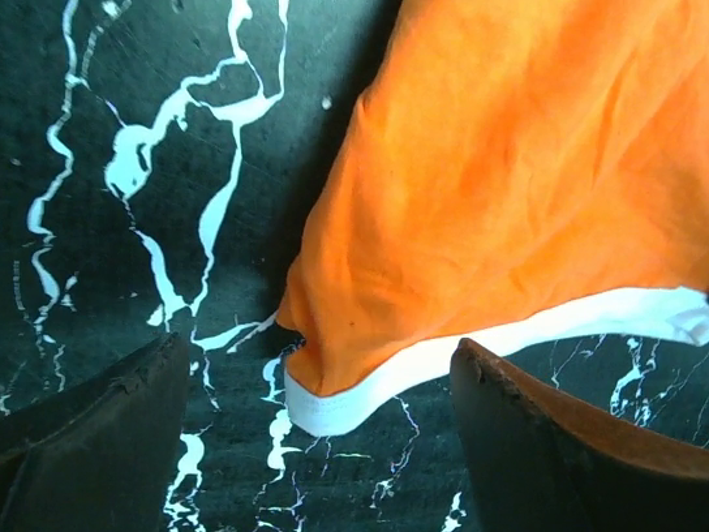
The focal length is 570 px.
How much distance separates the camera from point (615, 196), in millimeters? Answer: 197
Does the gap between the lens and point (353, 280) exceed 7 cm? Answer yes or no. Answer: yes
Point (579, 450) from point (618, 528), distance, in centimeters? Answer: 1.2
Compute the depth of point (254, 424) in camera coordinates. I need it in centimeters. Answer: 20.5
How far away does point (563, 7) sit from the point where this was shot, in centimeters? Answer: 15.8
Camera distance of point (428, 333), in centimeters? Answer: 18.3
